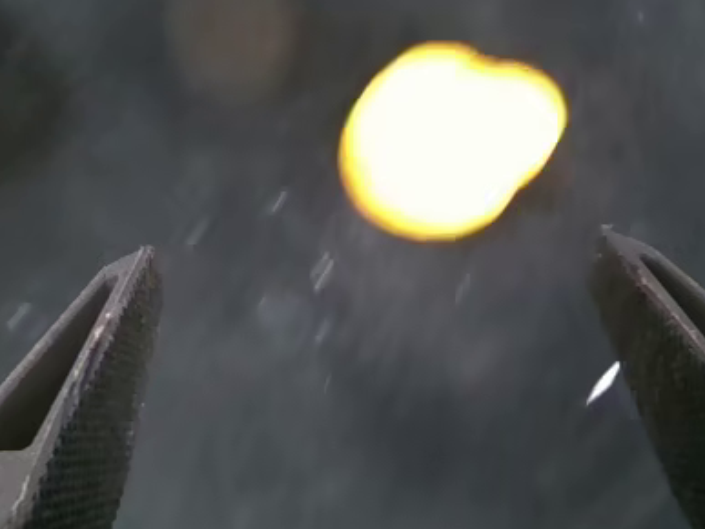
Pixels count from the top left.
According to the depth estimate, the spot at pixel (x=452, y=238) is 11 inches from the camera.
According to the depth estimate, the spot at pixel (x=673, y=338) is 4 inches from the camera.
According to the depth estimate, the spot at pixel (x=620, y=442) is 11 inches from the camera.
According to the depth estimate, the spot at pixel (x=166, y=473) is 9 inches from the camera.
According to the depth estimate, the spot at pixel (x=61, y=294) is 9 inches from the camera.
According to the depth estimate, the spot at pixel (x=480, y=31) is 11 inches from the camera.
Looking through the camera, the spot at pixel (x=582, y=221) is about 11 inches away.
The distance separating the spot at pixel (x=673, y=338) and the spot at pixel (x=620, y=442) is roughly 9 inches.
